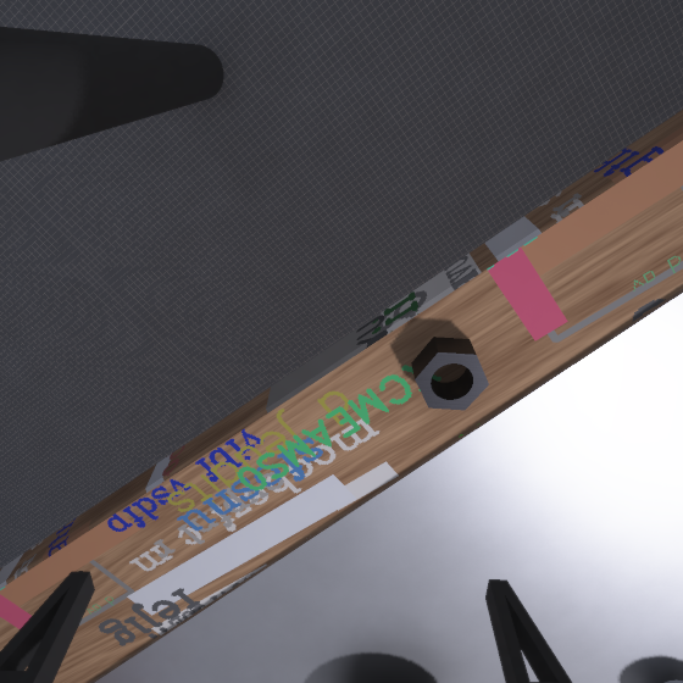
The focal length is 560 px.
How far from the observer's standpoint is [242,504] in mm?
336

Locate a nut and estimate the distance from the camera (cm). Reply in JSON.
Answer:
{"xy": [453, 389], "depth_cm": 28.9}

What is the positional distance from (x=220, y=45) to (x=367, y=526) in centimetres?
92.8

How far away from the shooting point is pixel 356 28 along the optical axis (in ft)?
3.179

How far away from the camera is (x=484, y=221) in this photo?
1.119 meters

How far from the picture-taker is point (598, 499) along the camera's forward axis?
0.329 metres

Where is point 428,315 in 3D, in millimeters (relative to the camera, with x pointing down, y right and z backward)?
(-13, 43, -279)

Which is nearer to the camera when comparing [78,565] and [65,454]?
[78,565]

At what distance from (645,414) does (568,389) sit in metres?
0.047

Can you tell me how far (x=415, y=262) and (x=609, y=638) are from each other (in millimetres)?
857

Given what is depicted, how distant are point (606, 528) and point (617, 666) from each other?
0.136m

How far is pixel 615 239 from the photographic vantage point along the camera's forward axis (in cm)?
26.1

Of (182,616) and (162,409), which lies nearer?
(182,616)

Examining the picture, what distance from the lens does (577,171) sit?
1074mm

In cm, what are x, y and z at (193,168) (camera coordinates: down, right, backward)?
(-33.1, -28.4, -107.7)

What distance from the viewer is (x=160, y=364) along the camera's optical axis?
1.271m

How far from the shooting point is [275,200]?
110.3 centimetres

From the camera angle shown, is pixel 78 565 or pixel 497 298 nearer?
pixel 497 298
